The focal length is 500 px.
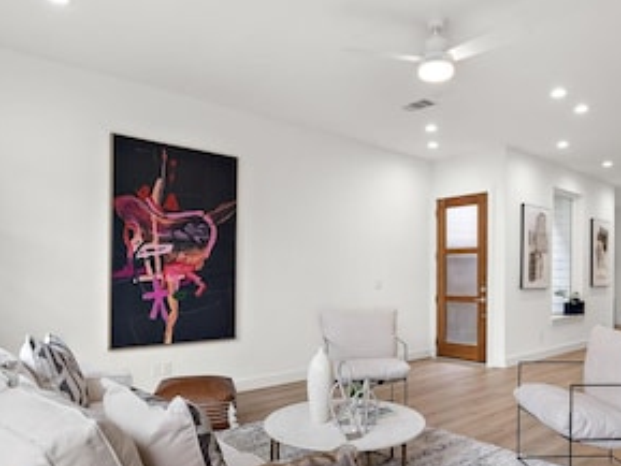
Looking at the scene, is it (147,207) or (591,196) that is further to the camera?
(591,196)

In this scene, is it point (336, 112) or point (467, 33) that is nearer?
point (467, 33)

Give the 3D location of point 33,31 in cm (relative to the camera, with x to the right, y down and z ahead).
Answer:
(-182, -134, 379)

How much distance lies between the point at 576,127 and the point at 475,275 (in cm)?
218

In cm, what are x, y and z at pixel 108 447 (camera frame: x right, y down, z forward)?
(-46, 51, 122)

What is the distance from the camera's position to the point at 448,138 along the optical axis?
5902 mm

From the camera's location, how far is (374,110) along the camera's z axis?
5015 millimetres

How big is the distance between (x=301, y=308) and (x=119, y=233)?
2014 millimetres

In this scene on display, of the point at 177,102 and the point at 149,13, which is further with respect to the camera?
the point at 177,102

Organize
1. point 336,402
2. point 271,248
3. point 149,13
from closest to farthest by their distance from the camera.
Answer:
point 336,402, point 149,13, point 271,248

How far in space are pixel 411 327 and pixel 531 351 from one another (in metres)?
1.68

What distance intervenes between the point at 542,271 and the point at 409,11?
4725mm

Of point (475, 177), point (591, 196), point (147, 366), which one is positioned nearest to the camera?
point (147, 366)

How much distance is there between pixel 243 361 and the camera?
16.5 ft

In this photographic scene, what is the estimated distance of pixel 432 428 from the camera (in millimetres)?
3678

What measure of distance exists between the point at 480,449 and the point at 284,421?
4.72 feet

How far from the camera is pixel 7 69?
4102 mm

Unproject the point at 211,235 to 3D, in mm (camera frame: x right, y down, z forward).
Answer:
(-870, 43, 4877)

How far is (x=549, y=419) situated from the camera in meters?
2.51

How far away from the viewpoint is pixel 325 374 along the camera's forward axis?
261 cm

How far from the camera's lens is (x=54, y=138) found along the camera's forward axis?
14.0ft

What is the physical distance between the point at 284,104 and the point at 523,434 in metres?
3.57
